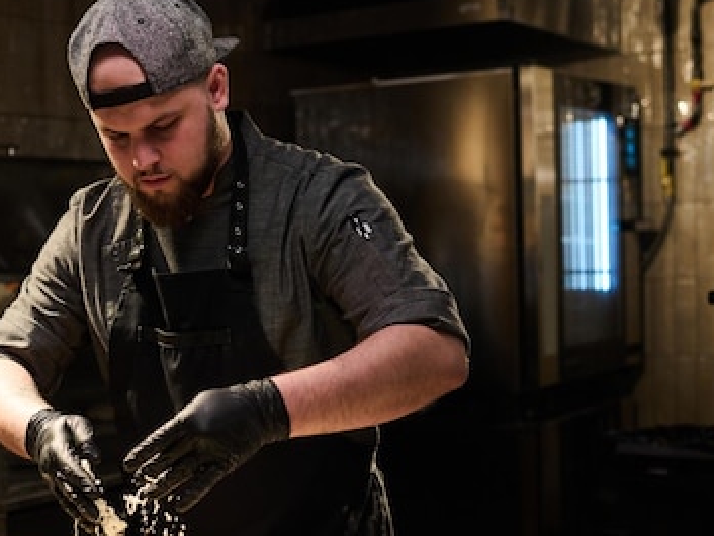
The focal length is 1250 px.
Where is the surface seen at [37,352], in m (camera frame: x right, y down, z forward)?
(-0.59, 0.16, 2.26)

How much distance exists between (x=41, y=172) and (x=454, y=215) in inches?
60.1

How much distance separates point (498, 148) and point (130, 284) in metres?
2.60

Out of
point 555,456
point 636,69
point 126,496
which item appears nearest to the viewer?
point 126,496

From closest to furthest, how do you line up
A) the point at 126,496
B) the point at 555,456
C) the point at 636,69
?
the point at 126,496 < the point at 555,456 < the point at 636,69

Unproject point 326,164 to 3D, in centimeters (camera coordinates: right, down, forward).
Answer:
(-5, -18, 221)

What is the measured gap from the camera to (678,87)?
5.31 metres

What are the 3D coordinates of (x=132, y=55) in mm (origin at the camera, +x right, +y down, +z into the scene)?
(-361, -341, 2005)

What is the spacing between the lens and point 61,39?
15.9 ft

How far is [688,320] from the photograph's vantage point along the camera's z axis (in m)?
5.33

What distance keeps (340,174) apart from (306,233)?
0.41 feet

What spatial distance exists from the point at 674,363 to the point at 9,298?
2.85 meters

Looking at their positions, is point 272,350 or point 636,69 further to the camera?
point 636,69

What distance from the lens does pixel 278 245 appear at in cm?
216

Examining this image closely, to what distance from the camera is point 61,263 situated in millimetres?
2307

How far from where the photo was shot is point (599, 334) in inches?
196

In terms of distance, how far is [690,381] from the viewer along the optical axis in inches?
210

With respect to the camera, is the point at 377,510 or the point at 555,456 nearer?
the point at 377,510

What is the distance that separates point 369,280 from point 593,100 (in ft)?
10.1

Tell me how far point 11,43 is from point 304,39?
1340mm

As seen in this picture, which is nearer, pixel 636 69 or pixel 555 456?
pixel 555 456

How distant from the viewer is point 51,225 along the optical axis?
4592 millimetres

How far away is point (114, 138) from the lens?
2103mm
